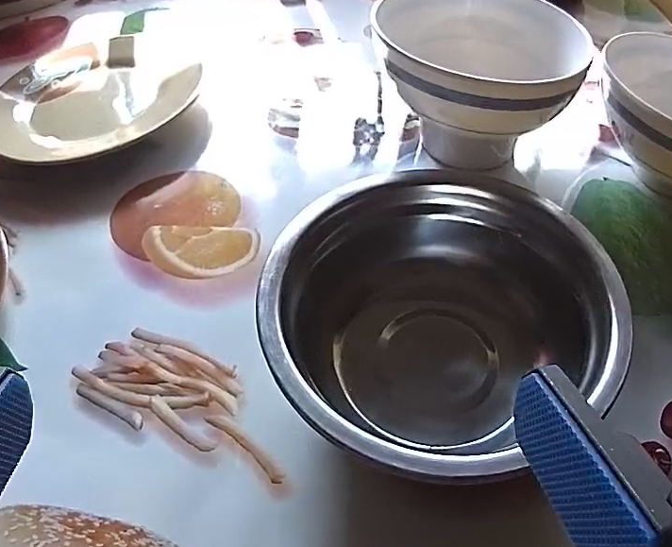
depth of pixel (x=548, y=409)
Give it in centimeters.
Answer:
Close to 10.2 centimeters.
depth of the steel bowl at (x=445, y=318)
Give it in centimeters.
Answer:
Close to 23.0 centimeters.
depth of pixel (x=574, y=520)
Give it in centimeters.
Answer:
Close to 8.9 centimeters.
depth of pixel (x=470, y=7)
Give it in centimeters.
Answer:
Close to 29.3 centimeters.
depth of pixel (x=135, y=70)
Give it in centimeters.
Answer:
Close to 35.4 centimeters.
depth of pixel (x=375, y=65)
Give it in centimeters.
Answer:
Close to 37.1 centimeters.
